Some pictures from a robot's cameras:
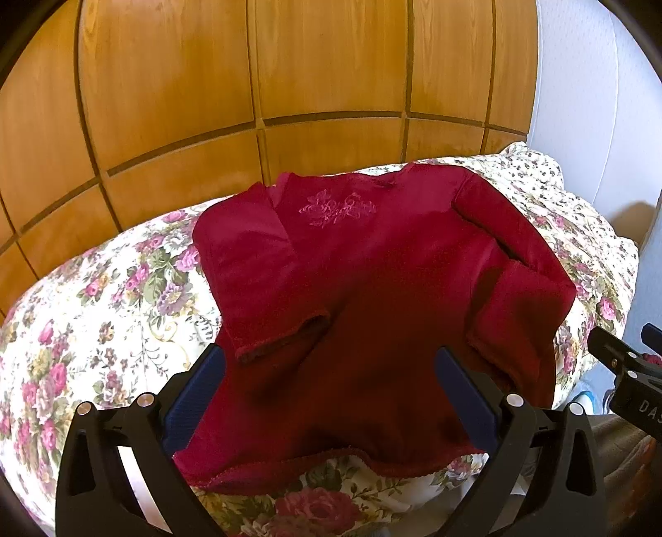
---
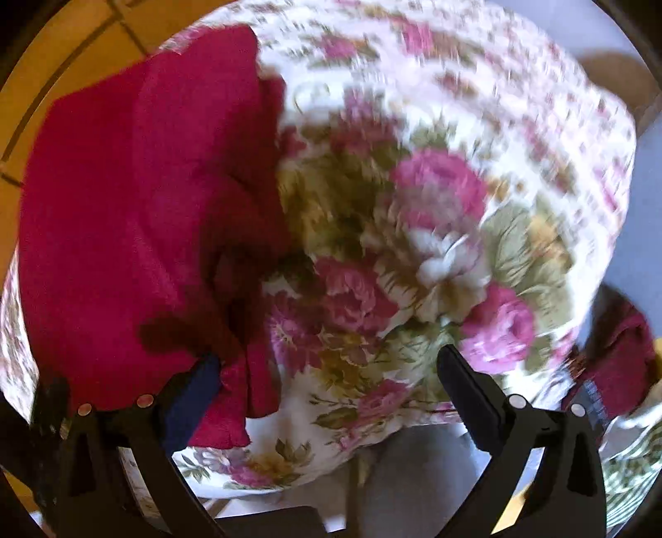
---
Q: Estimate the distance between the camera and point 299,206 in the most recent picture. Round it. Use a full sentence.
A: From the lens, point 299,206 in the most recent picture is about 5 in away.
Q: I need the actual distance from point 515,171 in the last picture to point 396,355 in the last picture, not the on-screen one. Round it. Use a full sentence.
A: Between point 515,171 in the last picture and point 396,355 in the last picture, the distance is 6 in.
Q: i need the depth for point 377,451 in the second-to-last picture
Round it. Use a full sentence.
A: The camera sees point 377,451 in the second-to-last picture at a depth of 6 in.
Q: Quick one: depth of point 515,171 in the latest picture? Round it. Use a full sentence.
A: The distance from the camera to point 515,171 in the latest picture is 5 in.
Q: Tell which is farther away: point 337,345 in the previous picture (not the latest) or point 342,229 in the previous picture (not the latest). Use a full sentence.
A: Comparing point 337,345 in the previous picture (not the latest) with point 342,229 in the previous picture (not the latest), the object at greater depth is point 342,229 in the previous picture (not the latest).
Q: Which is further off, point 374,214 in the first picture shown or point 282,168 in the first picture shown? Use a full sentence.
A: Of point 374,214 in the first picture shown and point 282,168 in the first picture shown, the one farther from the camera is point 282,168 in the first picture shown.
